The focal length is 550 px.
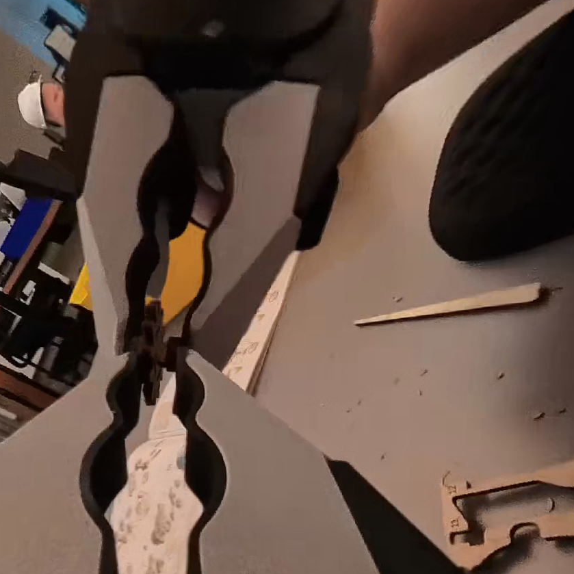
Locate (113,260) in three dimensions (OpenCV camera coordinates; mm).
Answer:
(-52, -8, 160)

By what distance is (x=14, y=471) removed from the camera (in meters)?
0.08

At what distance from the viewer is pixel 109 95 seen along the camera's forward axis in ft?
0.59

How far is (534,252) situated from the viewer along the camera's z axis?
0.28 meters

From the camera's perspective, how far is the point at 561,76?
0.30m

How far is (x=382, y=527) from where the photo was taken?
8.2 cm

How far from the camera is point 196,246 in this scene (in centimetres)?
53.4

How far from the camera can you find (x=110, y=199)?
167mm

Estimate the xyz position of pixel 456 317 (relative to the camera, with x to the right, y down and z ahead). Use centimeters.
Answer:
(7.5, 1.8, 28.6)

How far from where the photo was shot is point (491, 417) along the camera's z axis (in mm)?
236

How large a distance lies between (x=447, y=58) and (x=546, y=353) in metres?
0.16

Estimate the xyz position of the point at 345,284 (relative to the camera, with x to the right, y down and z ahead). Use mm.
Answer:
(33, 3, 377)

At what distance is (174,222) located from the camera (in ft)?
0.67

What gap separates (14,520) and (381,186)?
1.222 feet
